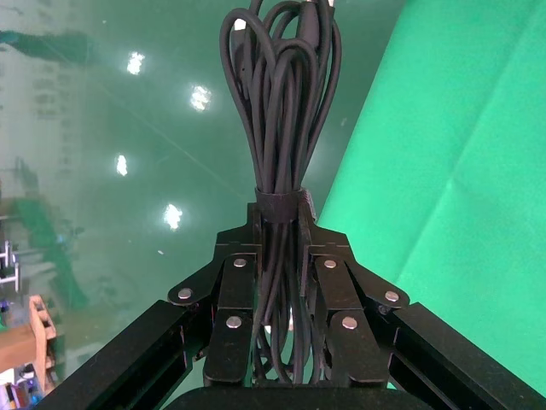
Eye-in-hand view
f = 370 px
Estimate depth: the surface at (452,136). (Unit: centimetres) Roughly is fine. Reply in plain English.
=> Looks like 35 centimeters.
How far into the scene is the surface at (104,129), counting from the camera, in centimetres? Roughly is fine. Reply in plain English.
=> 82 centimeters.
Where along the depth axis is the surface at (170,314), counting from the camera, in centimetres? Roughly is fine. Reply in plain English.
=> Somewhere near 10 centimeters.
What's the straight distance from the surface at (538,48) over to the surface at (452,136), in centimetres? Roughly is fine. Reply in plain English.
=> I get 9 centimeters.
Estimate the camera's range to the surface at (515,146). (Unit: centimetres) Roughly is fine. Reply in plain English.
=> Around 32 centimeters.
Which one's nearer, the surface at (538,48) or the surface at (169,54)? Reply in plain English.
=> The surface at (538,48) is closer to the camera.
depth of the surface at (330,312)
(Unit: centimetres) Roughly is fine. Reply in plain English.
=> Approximately 10 centimeters.
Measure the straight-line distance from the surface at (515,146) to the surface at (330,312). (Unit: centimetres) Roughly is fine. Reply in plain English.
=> It's about 30 centimeters.
